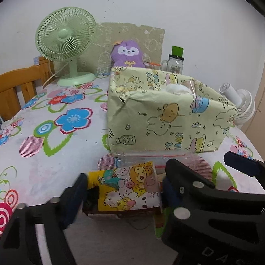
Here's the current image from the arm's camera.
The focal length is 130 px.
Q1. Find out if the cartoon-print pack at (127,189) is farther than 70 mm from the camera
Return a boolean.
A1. true

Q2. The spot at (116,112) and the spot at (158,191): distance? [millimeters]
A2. 83

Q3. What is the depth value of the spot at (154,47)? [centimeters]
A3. 52.8

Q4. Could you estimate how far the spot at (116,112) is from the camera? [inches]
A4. 4.8

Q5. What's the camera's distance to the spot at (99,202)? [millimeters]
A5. 92

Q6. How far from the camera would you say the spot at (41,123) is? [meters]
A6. 0.222

